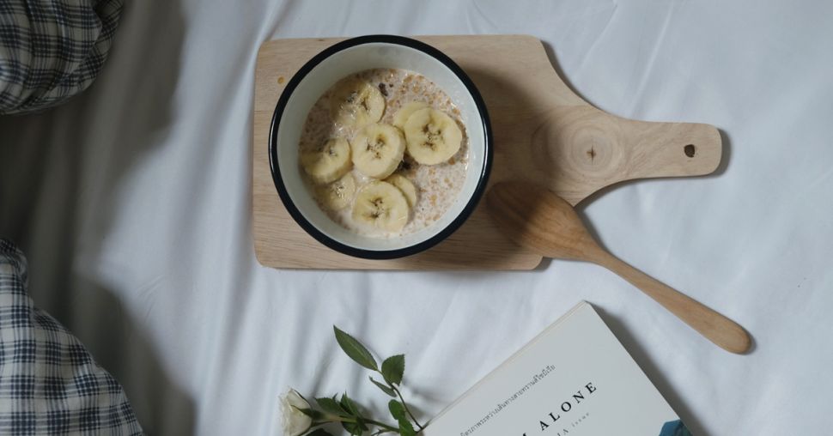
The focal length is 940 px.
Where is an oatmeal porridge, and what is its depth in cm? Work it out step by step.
Position in the image: (385, 153)
Edge pixels: (350, 75), (417, 230)
Span in the image = sqrt((417 - 350)^2 + (230 - 75)^2) = 169 px
Real span: about 10.5 cm
Depth = focal length * real span / span in the image = 940 * 10.5 / 169 = 58.4 cm
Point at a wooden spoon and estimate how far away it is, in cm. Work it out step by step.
Position in the image: (577, 244)
Edge pixels: (489, 192), (747, 347)
Span in the image = sqrt((747 - 489)^2 + (347 - 192)^2) = 301 px
Real span: about 18.7 cm
Depth = focal length * real span / span in the image = 940 * 18.7 / 301 = 58.4 cm
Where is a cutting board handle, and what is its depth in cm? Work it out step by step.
Position in the image: (617, 149)
Edge pixels: (532, 149), (721, 148)
Span in the image = sqrt((721 - 532)^2 + (149 - 148)^2) = 189 px
Real span: about 11.9 cm
Depth = focal length * real span / span in the image = 940 * 11.9 / 189 = 59.2 cm
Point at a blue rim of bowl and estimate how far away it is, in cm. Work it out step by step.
Position in the image: (351, 248)
Edge pixels: (375, 258), (386, 35)
Span in the image = sqrt((386 - 375)^2 + (258 - 35)^2) = 223 px
Real span: about 13.3 cm
Depth = focal length * real span / span in the image = 940 * 13.3 / 223 = 56.1 cm
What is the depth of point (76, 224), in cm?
62.6
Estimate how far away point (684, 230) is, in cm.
60.4
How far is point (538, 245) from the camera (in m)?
0.587
